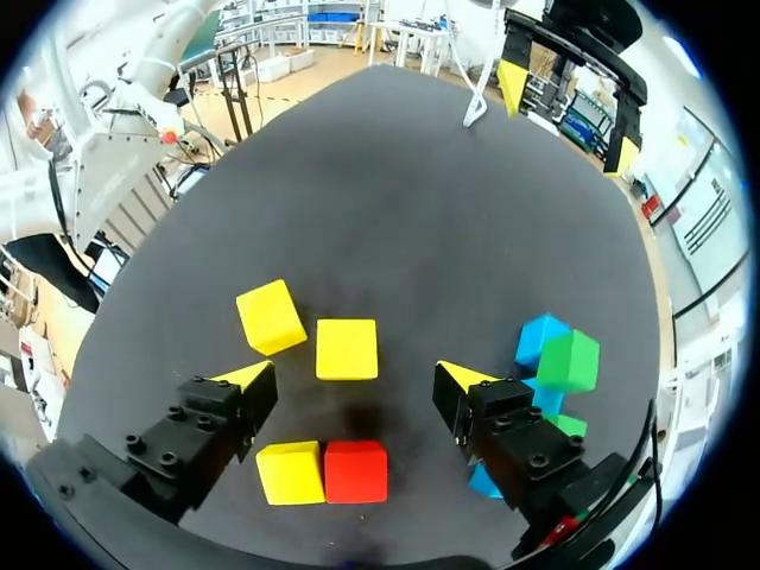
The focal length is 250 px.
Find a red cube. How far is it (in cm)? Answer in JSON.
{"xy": [356, 472], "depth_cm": 9.0}
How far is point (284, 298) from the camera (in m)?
0.127
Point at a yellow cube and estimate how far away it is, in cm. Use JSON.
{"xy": [347, 349], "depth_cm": 11.8}
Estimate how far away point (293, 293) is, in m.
0.160
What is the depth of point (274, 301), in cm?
12.6
